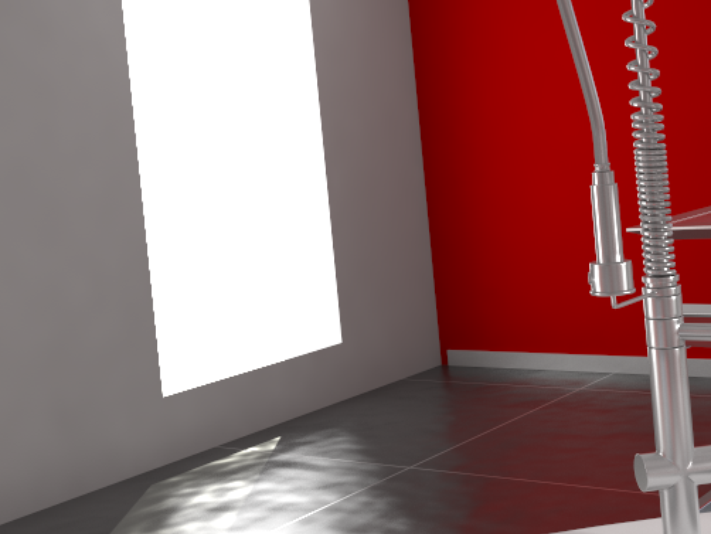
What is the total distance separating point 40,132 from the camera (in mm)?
5092

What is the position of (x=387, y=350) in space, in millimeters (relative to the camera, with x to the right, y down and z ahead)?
(175, 458, 6963)

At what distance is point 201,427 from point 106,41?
180cm

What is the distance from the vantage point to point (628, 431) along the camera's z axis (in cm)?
547

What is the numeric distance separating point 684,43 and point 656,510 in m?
2.74

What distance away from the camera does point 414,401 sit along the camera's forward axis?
6.46 metres

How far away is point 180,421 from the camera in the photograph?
5713 mm

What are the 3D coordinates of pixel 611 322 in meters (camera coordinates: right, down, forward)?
(1.35, 0.29, 6.68)

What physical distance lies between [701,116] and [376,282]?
1.93 meters

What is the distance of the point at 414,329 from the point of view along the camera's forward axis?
7172 millimetres

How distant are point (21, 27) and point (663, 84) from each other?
3.17 meters

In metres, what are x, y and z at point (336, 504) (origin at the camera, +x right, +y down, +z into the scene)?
(-0.07, 0.89, 4.79)

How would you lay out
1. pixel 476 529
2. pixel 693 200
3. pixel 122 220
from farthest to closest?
pixel 693 200 > pixel 122 220 > pixel 476 529

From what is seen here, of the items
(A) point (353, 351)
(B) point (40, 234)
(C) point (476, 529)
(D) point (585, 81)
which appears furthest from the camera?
(A) point (353, 351)

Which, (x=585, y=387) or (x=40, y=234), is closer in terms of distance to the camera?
(x=40, y=234)

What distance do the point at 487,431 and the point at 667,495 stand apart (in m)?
4.34

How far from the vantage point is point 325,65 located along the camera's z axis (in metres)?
6.56

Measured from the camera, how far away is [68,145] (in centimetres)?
521

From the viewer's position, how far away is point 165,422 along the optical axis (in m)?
5.64

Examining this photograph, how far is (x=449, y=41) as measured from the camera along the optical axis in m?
7.03

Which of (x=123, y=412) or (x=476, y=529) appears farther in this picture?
(x=123, y=412)

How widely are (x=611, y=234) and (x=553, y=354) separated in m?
5.70

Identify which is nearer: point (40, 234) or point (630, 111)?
point (40, 234)
